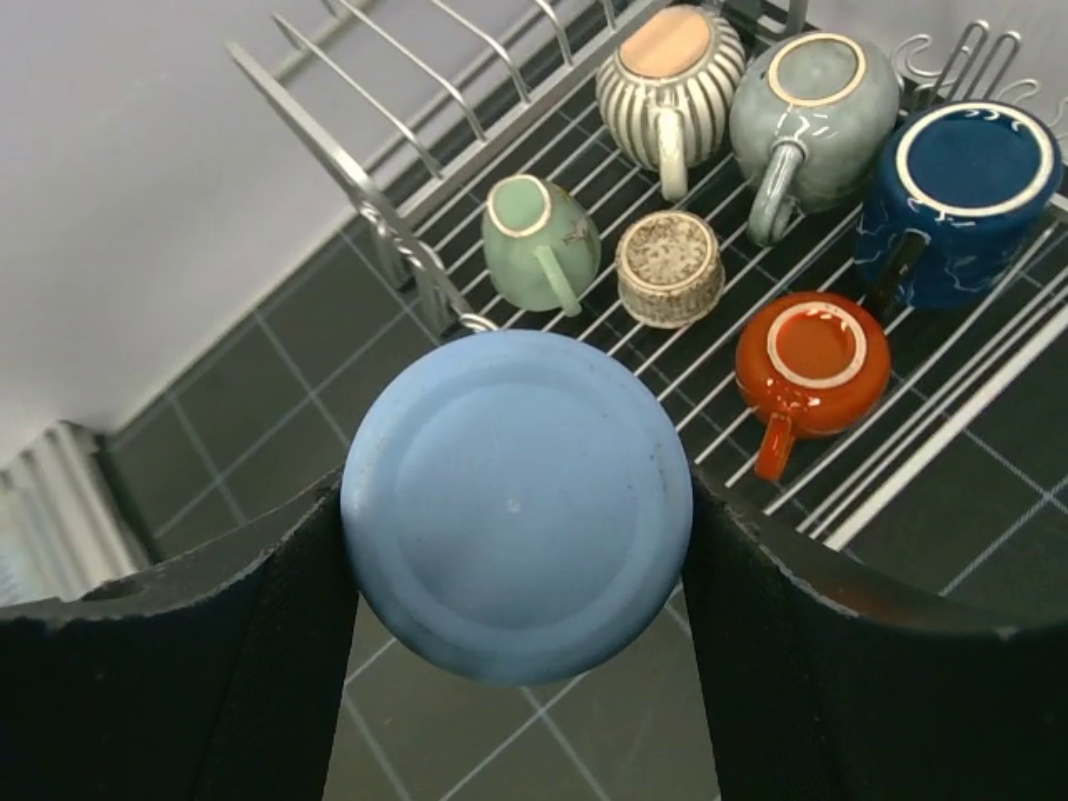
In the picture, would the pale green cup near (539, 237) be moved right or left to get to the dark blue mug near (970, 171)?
right

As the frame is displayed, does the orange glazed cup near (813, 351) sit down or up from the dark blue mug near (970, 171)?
down

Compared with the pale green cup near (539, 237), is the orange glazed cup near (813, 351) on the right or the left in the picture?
right

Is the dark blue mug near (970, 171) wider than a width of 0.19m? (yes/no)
no

